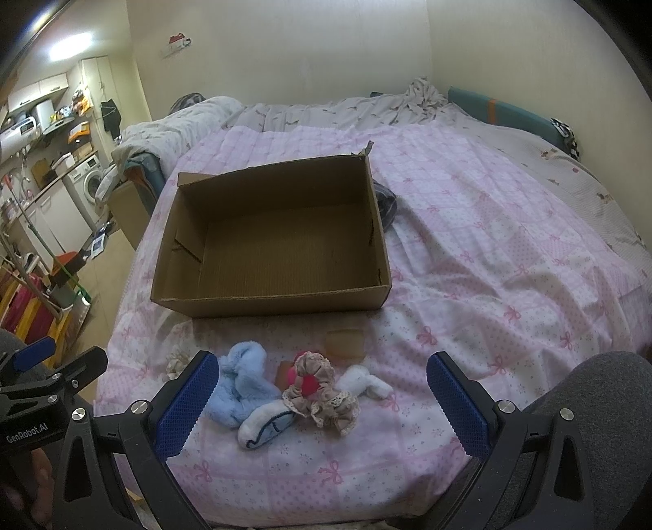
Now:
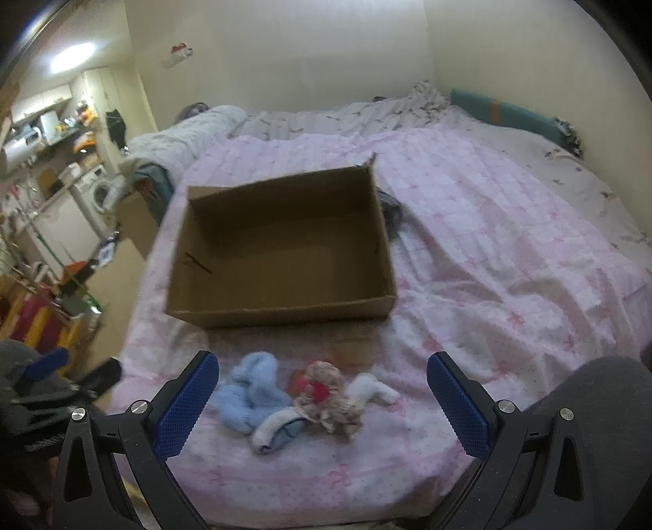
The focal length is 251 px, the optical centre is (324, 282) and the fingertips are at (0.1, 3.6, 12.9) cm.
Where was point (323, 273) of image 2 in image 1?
[315, 263]
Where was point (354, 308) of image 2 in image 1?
[347, 298]
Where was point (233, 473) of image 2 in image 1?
[219, 469]
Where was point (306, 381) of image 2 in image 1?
[295, 373]
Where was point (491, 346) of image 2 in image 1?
[487, 341]
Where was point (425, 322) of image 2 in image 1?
[419, 315]
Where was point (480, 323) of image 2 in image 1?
[476, 318]
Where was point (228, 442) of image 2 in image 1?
[214, 436]
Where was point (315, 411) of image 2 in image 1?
[304, 405]
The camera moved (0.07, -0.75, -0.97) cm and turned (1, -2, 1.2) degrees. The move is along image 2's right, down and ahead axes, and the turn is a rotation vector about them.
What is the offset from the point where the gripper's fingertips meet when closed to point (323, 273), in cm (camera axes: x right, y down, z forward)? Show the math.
In image 1: (315, 263)
Lens distortion: small
Without the rotation = (315, 263) rotated by (-1, 2, -1.2) degrees = (323, 268)
Parallax in y = 268 - 273 = -5 px, too small to triangulate
Depth by eye: about 36.3 cm
Right of the camera = (x - centre x) * depth / focal length = (323 - 324) * 36.3 / 251 = -0.1 cm
Down from the camera = (y - centre y) * depth / focal length = (273 - 282) * 36.3 / 251 = -1.3 cm
Offset = (right, down, depth) - fingertips = (-0.1, -1.3, 36.3) - (0.1, 3.6, 12.9) = (-0.2, -4.9, 23.4) cm
Would the fingertips close on that exact spot? no
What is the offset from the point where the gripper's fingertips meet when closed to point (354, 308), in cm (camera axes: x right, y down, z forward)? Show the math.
In image 1: (347, 298)
Lens distortion: small
Without the rotation = (347, 298) rotated by (-1, 2, -1.2) degrees = (356, 302)
Parallax in y = 302 - 308 = -6 px, too small to triangulate
Depth by eye: about 26.2 cm
Right of the camera = (x - centre x) * depth / focal length = (354 - 324) * 26.2 / 251 = 3.1 cm
Down from the camera = (y - centre y) * depth / focal length = (308 - 282) * 26.2 / 251 = 2.7 cm
Offset = (right, down, depth) - fingertips = (3.1, 2.7, 26.2) - (0.1, 3.6, 12.9) = (3.0, -0.9, 13.3) cm
Would the fingertips close on that exact spot? no
